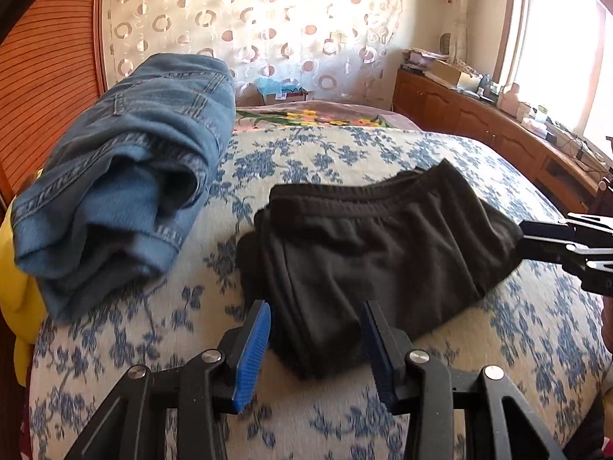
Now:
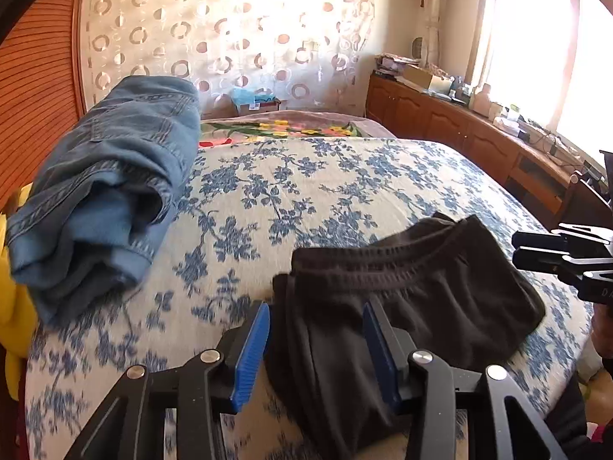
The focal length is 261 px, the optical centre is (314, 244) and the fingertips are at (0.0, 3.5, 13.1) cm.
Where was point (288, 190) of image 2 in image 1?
[330, 179]
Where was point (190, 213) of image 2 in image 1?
[222, 198]
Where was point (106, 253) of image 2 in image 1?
[126, 240]
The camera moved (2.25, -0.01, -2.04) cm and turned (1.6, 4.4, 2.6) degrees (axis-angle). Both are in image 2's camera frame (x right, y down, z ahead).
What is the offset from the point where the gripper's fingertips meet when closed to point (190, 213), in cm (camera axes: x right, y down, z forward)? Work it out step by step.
Same point in image 1: (222, 198)
Lens distortion: small
Without the rotation = (222, 198) rotated by (-1.6, -4.4, -2.6) degrees = (197, 209)
Disparity in x = 197 - 190 = 7 px, too small to triangulate
Estimated depth ≈ 24.0 cm
Right of the camera ≈ -12.5 cm
Down from the camera ≈ -3.2 cm
Offset = (right, down, depth) - fingertips = (-12.5, -3.2, 24.0) - (0.0, 3.5, 13.1) = (-12.5, -6.7, 10.9) cm
Between the fingers? no
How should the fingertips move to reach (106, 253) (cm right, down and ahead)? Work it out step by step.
Same point in image 1: (126, 240)
Lens distortion: too large to triangulate
Estimated depth ≈ 13.5 cm
Right of the camera ≈ -14.2 cm
Down from the camera ≈ 0.6 cm
Offset = (right, down, depth) - fingertips = (-14.2, 0.6, 13.5) - (0.0, 3.5, 13.1) = (-14.2, -2.9, 0.4) cm
Between the fingers? no
